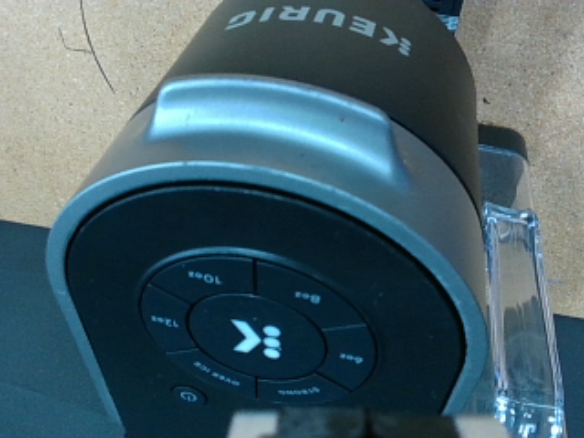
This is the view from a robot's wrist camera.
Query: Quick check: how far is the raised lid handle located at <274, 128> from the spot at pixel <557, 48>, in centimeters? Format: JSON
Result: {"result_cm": 34.3}
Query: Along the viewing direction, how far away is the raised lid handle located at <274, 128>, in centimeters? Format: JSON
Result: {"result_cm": 11.5}
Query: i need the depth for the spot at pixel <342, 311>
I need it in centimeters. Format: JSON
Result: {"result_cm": 13.6}
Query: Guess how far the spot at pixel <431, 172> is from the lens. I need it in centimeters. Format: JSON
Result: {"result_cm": 13.3}
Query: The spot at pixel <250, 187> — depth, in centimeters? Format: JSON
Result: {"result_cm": 11.6}
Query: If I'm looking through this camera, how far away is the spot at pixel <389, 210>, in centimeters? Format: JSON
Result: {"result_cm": 11.5}
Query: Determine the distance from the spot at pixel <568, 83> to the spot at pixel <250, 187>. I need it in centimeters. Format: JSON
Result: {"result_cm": 36.3}
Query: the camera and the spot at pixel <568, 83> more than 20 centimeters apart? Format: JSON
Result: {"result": true}
